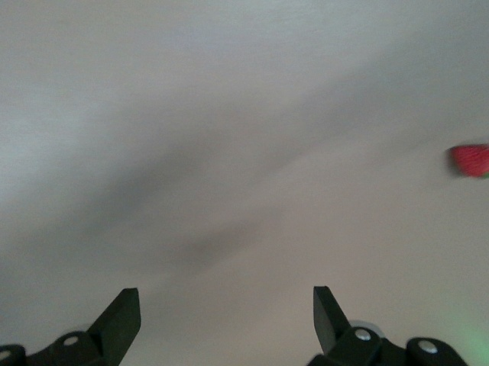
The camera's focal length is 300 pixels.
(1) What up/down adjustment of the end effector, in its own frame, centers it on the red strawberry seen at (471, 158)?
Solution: up by 7.1 cm
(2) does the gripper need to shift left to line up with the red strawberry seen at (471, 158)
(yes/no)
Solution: no
